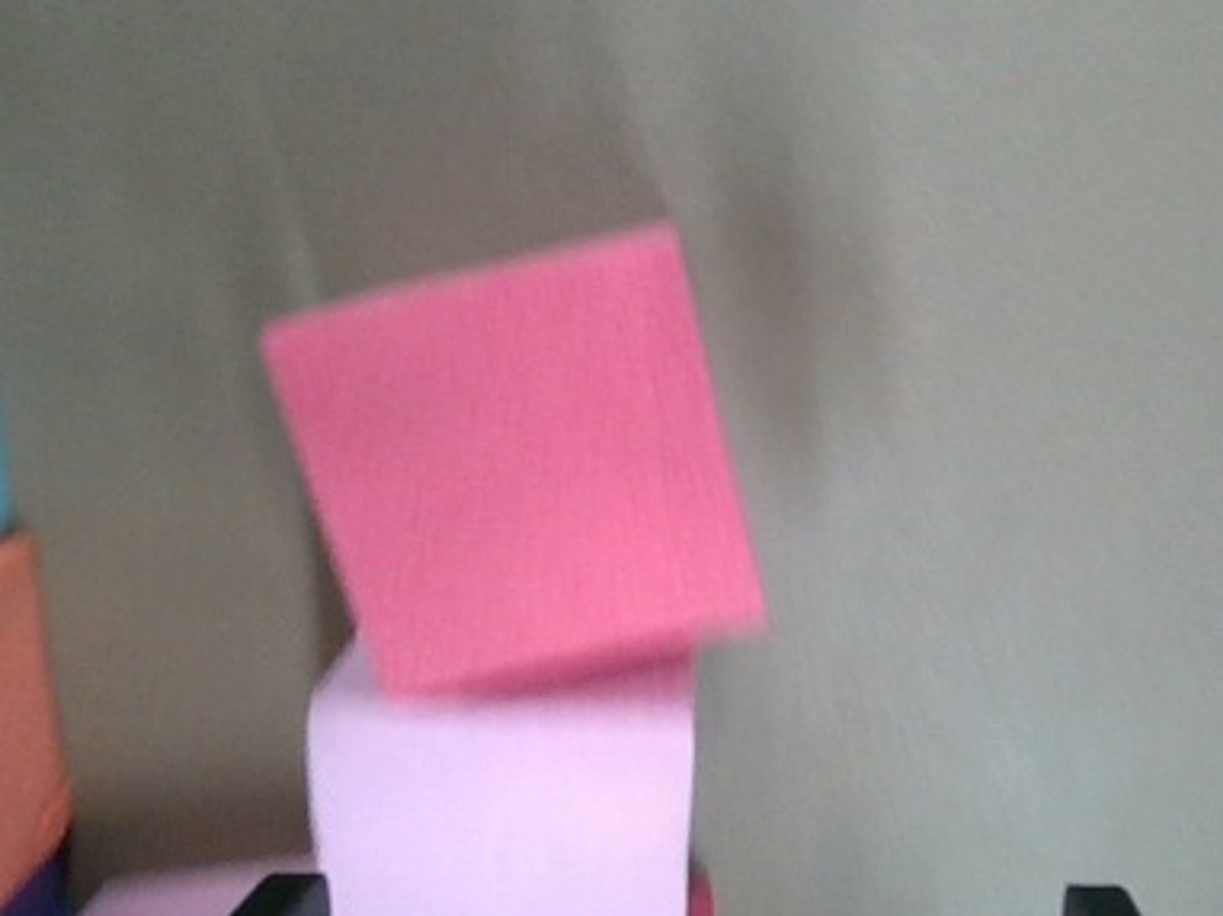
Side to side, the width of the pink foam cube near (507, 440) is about 57 millimeters.
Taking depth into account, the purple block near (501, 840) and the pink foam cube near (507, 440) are 61 millimeters apart.
